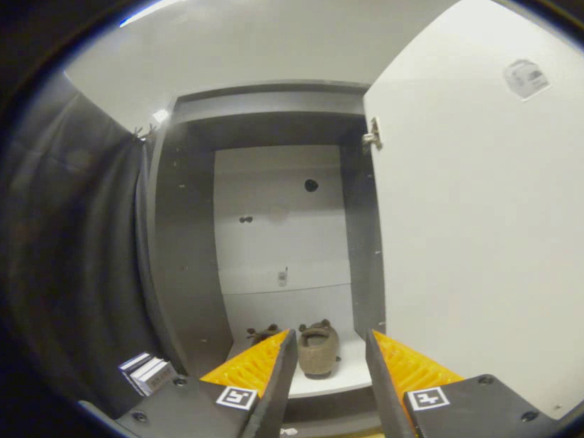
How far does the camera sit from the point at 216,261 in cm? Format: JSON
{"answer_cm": 55.8}
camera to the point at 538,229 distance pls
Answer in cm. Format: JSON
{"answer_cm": 8.4}
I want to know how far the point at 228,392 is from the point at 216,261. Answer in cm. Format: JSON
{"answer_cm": 52.4}
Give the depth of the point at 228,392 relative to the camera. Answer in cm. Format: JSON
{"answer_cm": 6.2}
